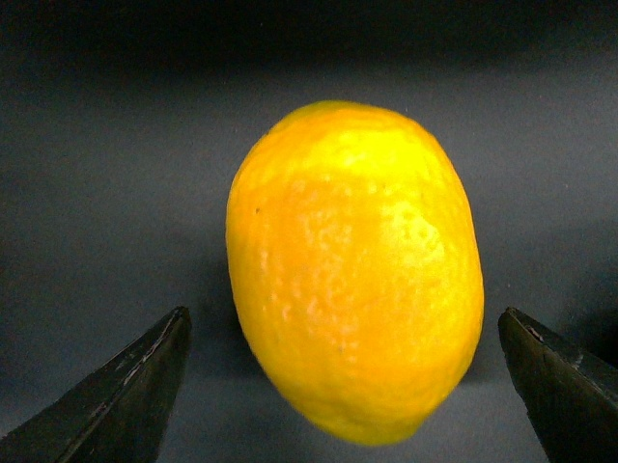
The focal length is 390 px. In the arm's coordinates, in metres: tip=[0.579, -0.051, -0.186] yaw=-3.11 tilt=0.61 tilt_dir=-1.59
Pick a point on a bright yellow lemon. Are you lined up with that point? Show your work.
Bright yellow lemon: pixel (354, 271)
Going straight down, the gripper lands at: (339, 322)
Gap right in the picture ≈ -0.001 m
Gap up in the picture ≈ 0.013 m
Picture right, in the arm's axes = (cos(yaw), sin(yaw)) = (cos(-3.11), sin(-3.11)) = (-1.000, -0.032)
Picture up, in the arm's axes = (-sin(yaw), cos(yaw)) = (0.032, -1.000)
Move = gap right × picture right + gap up × picture up = -0.001 × (-1.000, -0.032) + 0.013 × (0.032, -1.000) = (0.001, -0.013) m
Target = tip + move = (0.579, -0.051) + (0.001, -0.013) = (0.580, -0.064) m
Length of the move = √(0.001² + (-0.013)²) = 0.013 m
Lined up (within 0.02 m)? 0.013 < 0.02, so yes
